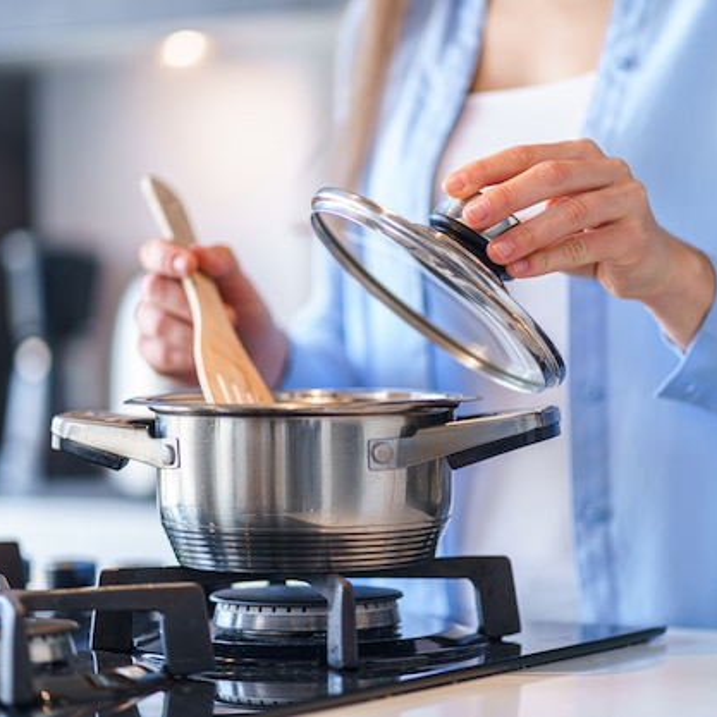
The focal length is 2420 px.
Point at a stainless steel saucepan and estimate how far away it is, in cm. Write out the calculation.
Position in the image: (303, 473)
Opposite edges: (59, 449), (557, 432)
Size in the image = √((557 − 59)² + (449 − 432)²) = 498 px
Physical size ≈ 27.3 cm
Distance from the camera = focal length × physical size ÷ size in the image = 2420 × 27.3 ÷ 498 = 132.7 cm
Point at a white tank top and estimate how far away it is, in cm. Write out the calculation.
Position in the image: (533, 471)
Opposite edges: (518, 90), (528, 621)
Size in the image = √((528 − 518)² + (621 − 90)²) = 531 px
Physical size ≈ 37.6 cm
Distance from the camera = focal length × physical size ÷ size in the image = 2420 × 37.6 ÷ 531 = 171.4 cm
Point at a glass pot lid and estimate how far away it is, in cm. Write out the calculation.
Position in the image: (444, 286)
Opposite edges: (318, 191), (563, 379)
Size in the image = √((563 − 318)² + (379 − 191)²) = 309 px
Physical size ≈ 17.8 cm
Distance from the camera = focal length × physical size ÷ size in the image = 2420 × 17.8 ÷ 309 = 139.4 cm
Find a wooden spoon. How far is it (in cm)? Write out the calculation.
Position in the image: (207, 315)
Opposite edges: (152, 176), (243, 403)
Size in the image = √((243 − 152)² + (403 − 176)²) = 245 px
Physical size ≈ 15.8 cm
Distance from the camera = focal length × physical size ÷ size in the image = 2420 × 15.8 ÷ 245 = 156.1 cm
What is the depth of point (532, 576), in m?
1.69
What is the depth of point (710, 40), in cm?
166.9
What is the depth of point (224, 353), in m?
1.56
